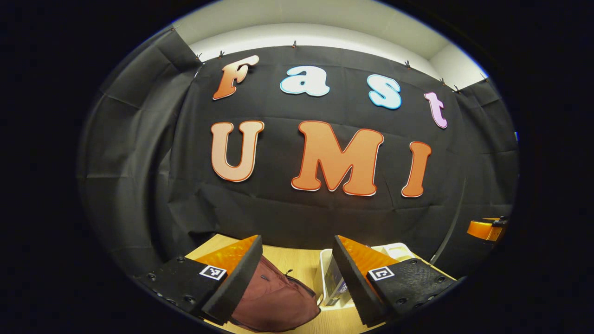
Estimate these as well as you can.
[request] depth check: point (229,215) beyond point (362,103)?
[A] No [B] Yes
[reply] [B] Yes
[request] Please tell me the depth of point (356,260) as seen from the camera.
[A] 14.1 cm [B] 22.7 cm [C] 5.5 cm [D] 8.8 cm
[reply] [D] 8.8 cm
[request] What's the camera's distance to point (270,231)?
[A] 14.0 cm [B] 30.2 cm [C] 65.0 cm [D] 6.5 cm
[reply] [C] 65.0 cm
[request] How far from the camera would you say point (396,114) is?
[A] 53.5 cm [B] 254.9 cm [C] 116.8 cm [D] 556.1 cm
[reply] [A] 53.5 cm
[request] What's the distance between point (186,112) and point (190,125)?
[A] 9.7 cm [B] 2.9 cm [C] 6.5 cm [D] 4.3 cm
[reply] [A] 9.7 cm
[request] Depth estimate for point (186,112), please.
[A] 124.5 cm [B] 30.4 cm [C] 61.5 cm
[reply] [C] 61.5 cm
